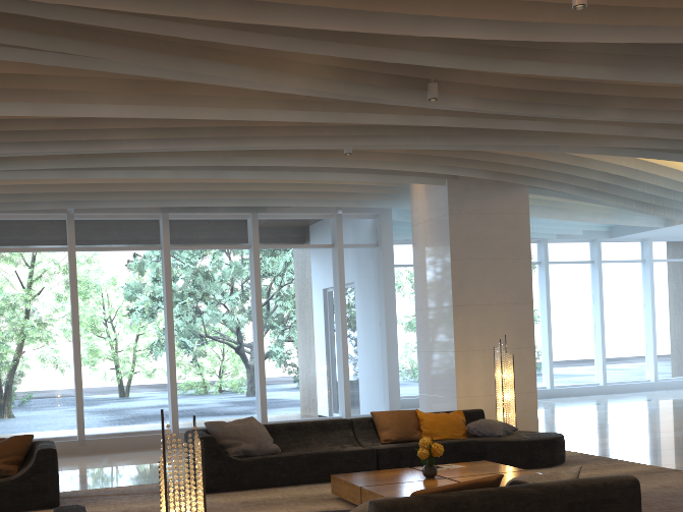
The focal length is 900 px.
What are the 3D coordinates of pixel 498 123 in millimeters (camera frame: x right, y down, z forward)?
(1554, -1300, 9218)

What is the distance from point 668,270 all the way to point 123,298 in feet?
44.4

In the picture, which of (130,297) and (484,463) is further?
(130,297)

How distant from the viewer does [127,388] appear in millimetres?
13352

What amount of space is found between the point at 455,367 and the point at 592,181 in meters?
3.85

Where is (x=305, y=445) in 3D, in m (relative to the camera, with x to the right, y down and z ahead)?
(-0.38, 2.05, 9.62)

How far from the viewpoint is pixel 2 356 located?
12.8 m

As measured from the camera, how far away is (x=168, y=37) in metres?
6.62

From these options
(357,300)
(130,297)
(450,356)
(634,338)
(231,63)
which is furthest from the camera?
(634,338)

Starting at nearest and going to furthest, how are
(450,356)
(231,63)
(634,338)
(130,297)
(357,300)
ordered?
(231,63)
(450,356)
(130,297)
(357,300)
(634,338)

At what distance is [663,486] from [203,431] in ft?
15.0

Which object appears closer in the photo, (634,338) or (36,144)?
(36,144)

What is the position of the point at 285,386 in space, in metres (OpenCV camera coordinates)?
(-0.89, 2.06, 14.16)

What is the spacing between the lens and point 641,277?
21194 mm

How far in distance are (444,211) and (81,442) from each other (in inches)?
242

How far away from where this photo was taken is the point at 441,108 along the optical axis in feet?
27.3

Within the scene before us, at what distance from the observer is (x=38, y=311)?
1306 cm

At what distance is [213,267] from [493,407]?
4.79 m

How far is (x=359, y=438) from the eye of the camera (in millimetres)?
9888

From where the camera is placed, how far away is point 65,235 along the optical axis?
43.7 feet

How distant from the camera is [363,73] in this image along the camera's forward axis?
7.68m

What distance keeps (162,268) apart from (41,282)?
5.84 ft

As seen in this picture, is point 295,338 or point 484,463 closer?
point 484,463
